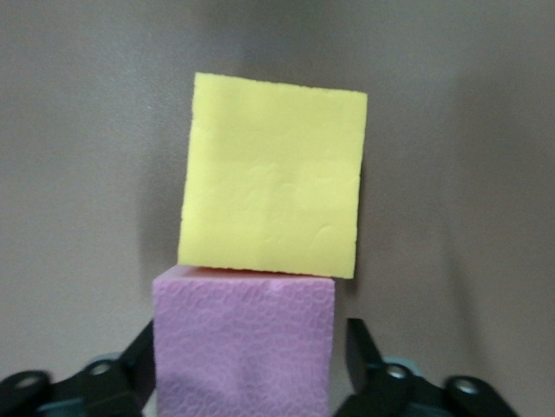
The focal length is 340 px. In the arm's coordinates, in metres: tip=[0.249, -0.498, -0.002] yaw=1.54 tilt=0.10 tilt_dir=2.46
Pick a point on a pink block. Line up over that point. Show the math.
Pink block: at (244, 336)
Spot straight below the gripper: (259, 339)
Error right in the image: about -0.005 m
Error up in the image: about 0.022 m
Image right, in the arm's axes = (cos(yaw), sin(yaw)) = (cos(1.54), sin(1.54)) = (0.031, 1.000)
Image up, in the arm's axes = (-sin(yaw), cos(yaw)) = (-1.000, 0.031)
Move = error right * image right + error up * image up = -0.005 * (0.031, 1.000) + 0.022 * (-1.000, 0.031) = (-0.022, -0.004) m
Goal = tip + move = (0.249, -0.498) + (-0.022, -0.004) = (0.227, -0.502) m
Length of the move = sqrt((-0.022)^2 + (-0.004)^2) = 0.022 m
Lined up before moving (within 0.02 m)? 0.022 >= 0.02, so no
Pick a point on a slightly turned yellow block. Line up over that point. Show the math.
Slightly turned yellow block: at (270, 204)
Spot straight below the gripper: (259, 339)
Error right in the image: about 0.005 m
Error up in the image: about 0.065 m
Image right, in the arm's axes = (cos(yaw), sin(yaw)) = (cos(1.54), sin(1.54)) = (0.031, 1.000)
Image up, in the arm's axes = (-sin(yaw), cos(yaw)) = (-1.000, 0.031)
Move = error right * image right + error up * image up = 0.005 * (0.031, 1.000) + 0.065 * (-1.000, 0.031) = (-0.065, 0.007) m
Goal = tip + move = (0.249, -0.498) + (-0.065, 0.007) = (0.184, -0.491) m
Length of the move = sqrt((-0.065)^2 + 0.007^2) = 0.065 m
Lined up before moving (within 0.02 m)? 0.065 >= 0.02, so no
